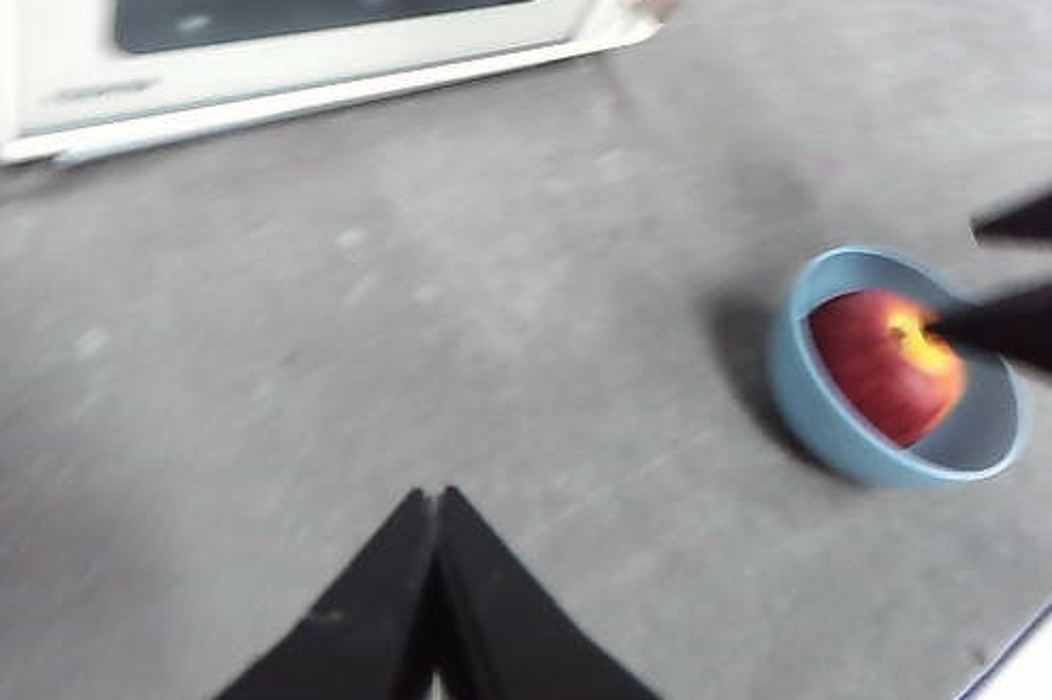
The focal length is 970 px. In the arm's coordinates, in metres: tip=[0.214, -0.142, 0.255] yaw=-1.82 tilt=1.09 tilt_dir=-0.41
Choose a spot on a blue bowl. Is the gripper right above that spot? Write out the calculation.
Blue bowl: at (978, 440)
Where the gripper would land: below the picture
Gap right in the picture ≈ 0.315 m
Gap up in the picture ≈ 0.177 m
Picture right, in the arm's axes = (cos(yaw), sin(yaw)) = (cos(-1.82), sin(-1.82)) = (-0.247, -0.969)
Picture up, in the arm's axes = (-sin(yaw), cos(yaw)) = (0.969, -0.247)
Move = gap right × picture right + gap up × picture up = 0.315 × (-0.247, -0.969) + 0.177 × (0.969, -0.247) = (0.094, -0.349) m
Target = tip + move = (0.214, -0.142) + (0.094, -0.349) = (0.308, -0.491) m
Length of the move = √(0.094² + (-0.349)²) = 0.361 m
Lined up (within 0.02 m)? 0.361 ≥ 0.02, so no
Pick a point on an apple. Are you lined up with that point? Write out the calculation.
Apple: at (897, 370)
Where the gripper would land: below the picture
Gap right in the picture ≈ 0.258 m
Gap up in the picture ≈ 0.190 m
Picture right, in the arm's axes = (cos(yaw), sin(yaw)) = (cos(-1.82), sin(-1.82)) = (-0.247, -0.969)
Picture up, in the arm's axes = (-sin(yaw), cos(yaw)) = (0.969, -0.247)
Move = gap right × picture right + gap up × picture up = 0.258 × (-0.247, -0.969) + 0.190 × (0.969, -0.247) = (0.120, -0.297) m
Target = tip + move = (0.214, -0.142) + (0.120, -0.297) = (0.334, -0.439) m
Length of the move = √(0.120² + (-0.297)²) = 0.320 m
Lined up (within 0.02 m)? 0.320 ≥ 0.02, so no
